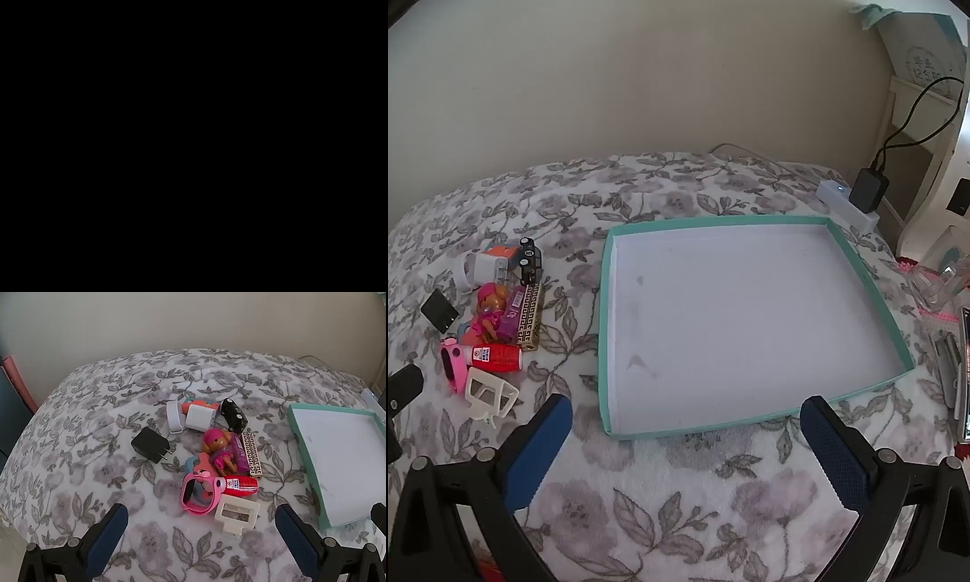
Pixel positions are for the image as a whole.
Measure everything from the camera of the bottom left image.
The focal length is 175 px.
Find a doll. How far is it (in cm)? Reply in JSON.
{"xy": [219, 450], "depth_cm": 24.2}
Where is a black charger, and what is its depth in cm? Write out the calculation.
Location: (150, 445)
Edges: (144, 457), (159, 434)
Span in the image = √((159 − 144)² + (457 − 434)²) = 27 px
Physical span ≈ 4.5 cm
Distance = focal length × physical span / span in the image = 175 × 4.5 / 27 = 29.2 cm
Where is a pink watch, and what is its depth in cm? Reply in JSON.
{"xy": [198, 496], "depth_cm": 22.7}
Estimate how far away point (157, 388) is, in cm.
40.1
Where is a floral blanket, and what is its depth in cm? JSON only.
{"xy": [150, 561], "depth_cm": 19.5}
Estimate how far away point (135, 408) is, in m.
0.35
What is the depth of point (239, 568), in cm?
18.3
